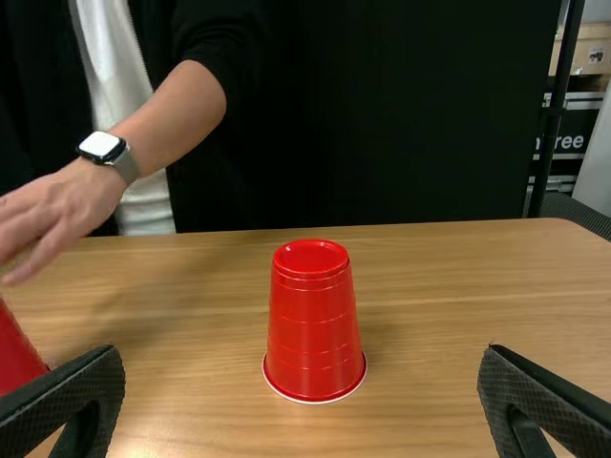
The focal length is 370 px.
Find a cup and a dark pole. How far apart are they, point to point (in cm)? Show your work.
Cup: pixel (315, 364), depth ≈ 29.9 cm
Dark pole: pixel (565, 52), depth ≈ 95.5 cm
Difference in the image plane ≈ 89.2 cm
Depth difference = 95.5 − 29.9 = 65.6 cm
Straight-line distance = √(difference in the image plane² + depth difference²) = √(89.2² + 65.6²) = 110.7 cm
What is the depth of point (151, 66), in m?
0.578
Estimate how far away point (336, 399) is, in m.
0.309
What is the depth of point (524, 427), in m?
0.080
